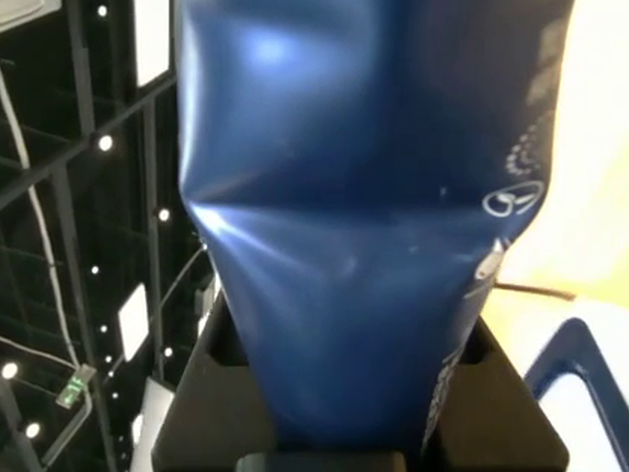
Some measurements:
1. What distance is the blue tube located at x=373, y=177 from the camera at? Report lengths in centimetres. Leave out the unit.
5.2
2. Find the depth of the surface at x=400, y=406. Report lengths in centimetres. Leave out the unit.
6.2
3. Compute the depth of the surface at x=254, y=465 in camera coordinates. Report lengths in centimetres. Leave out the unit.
6.2
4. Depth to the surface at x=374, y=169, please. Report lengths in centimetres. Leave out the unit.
5.1
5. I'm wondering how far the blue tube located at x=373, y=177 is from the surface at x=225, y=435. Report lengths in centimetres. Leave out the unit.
4.0
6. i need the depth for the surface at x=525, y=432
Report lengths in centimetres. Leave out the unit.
6.9
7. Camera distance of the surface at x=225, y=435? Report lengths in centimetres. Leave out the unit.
6.6
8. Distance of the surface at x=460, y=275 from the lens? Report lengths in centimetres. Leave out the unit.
5.6
